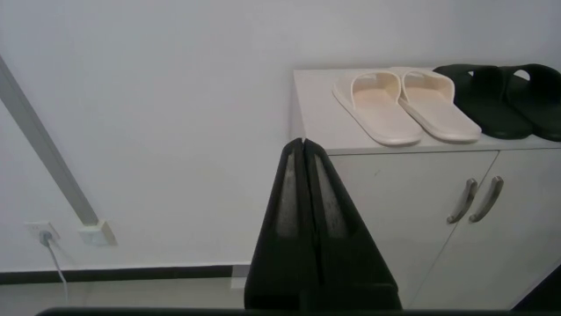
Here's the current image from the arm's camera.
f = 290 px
Relative to the camera, the point at (127, 258) sits at a depth of 31.9 in.
From the lens, the point at (82, 269) is about 32.5 in away.
Between the point at (77, 60) and the point at (244, 198), the one lying at greater depth is the point at (244, 198).
The estimated depth of the point at (135, 262) from the camera is 32.6 in.
The point at (232, 100) is at a depth of 21.4 in.
The estimated depth of the point at (146, 254) from the camera is 31.8 in.
